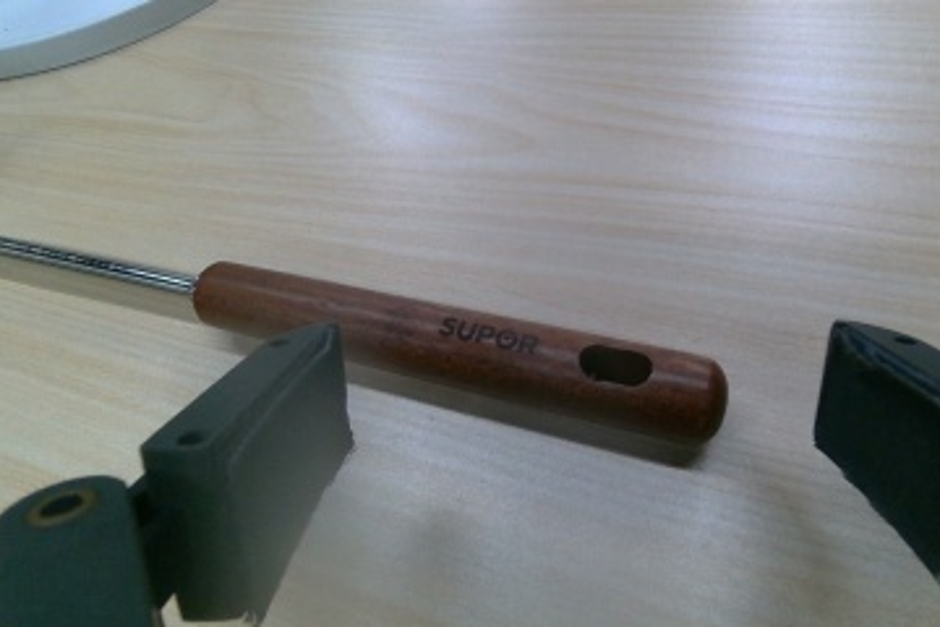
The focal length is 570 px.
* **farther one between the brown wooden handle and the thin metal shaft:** the thin metal shaft
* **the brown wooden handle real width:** 0.6 inches
